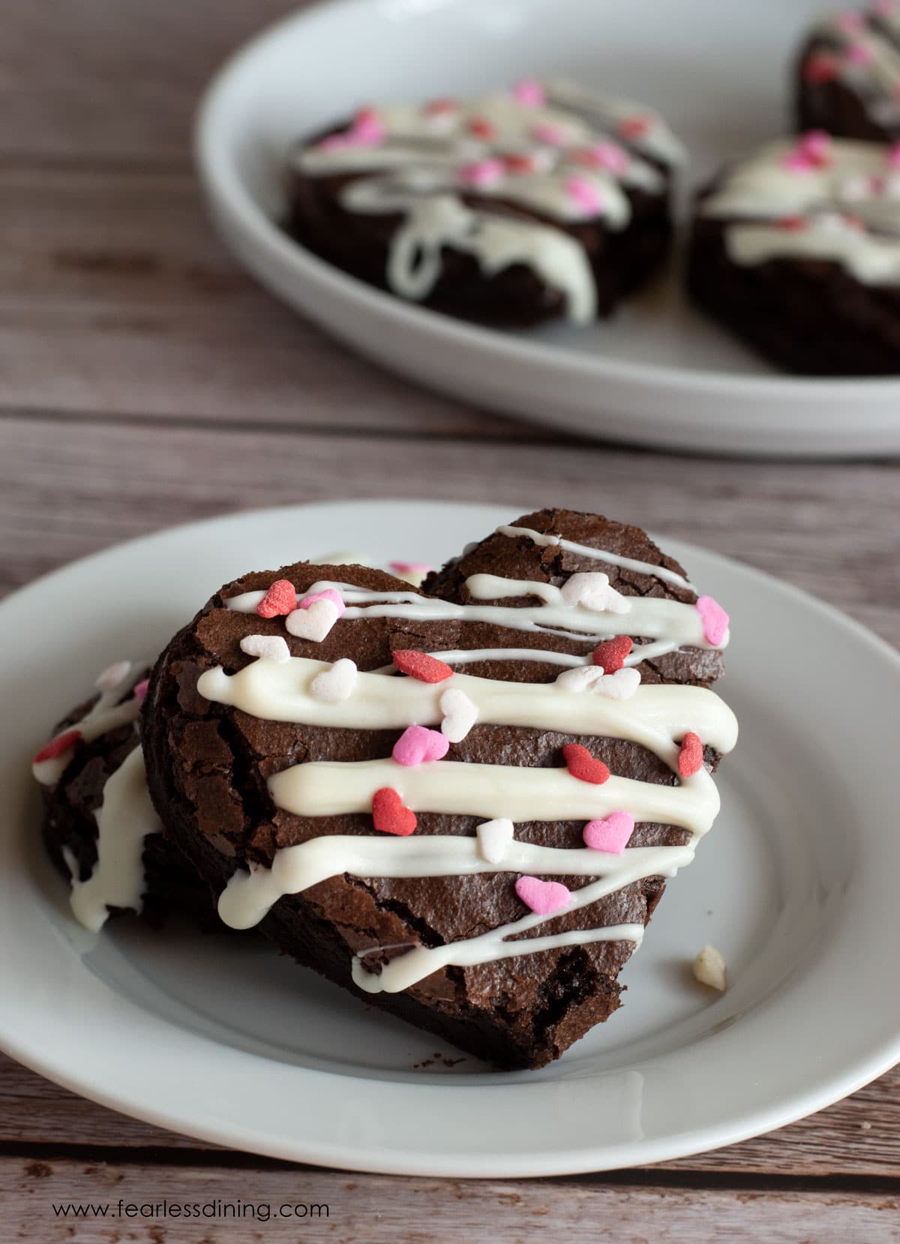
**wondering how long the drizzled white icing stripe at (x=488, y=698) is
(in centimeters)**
7.0 cm

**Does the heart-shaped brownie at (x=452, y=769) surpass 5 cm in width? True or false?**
True

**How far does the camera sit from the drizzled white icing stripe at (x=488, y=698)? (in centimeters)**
26.8 cm

